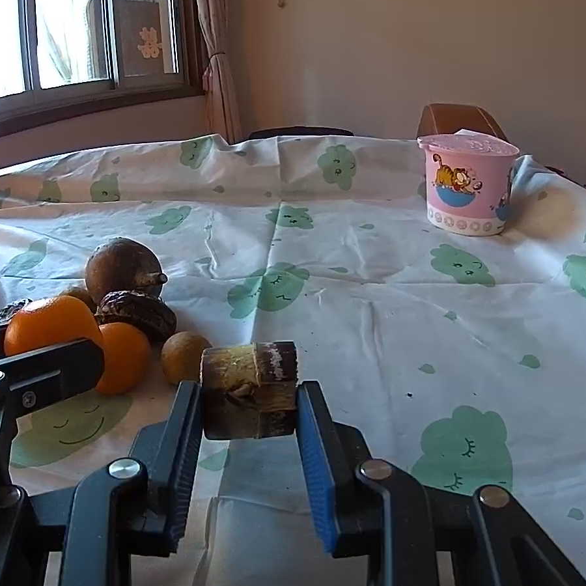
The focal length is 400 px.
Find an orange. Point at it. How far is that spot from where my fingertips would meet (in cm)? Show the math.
Where the fingertips would meet: at (248, 398), depth ~ 12.9 cm
Orange: at (127, 346), depth ~ 17.7 cm
Forward = object depth - fingertip depth = 17.7 - 12.9 = 4.8 cm
Right of the fingertips ~ -5.5 cm
Down from the fingertips ~ -1.0 cm
Total distance = sqrt(forward**2 + right**2 + down**2) = sqrt(4.8**2 + (-5.5)**2 + (-1.0)**2) = 7.4 cm
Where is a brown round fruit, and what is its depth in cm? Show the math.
Pixel: (181, 352)
Opposite edges: (174, 383), (191, 332)
Size in pixels = sqrt((191 - 174)**2 + (383 - 332)**2) = 54 px
True size ~ 2.5 cm
Depth = focal length * true size / size in pixels = 400 * 2.5 / 54 = 18.5 cm
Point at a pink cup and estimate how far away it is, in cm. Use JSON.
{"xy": [467, 167], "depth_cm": 29.8}
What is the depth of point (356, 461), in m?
0.081
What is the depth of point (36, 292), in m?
0.278
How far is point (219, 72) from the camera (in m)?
2.148
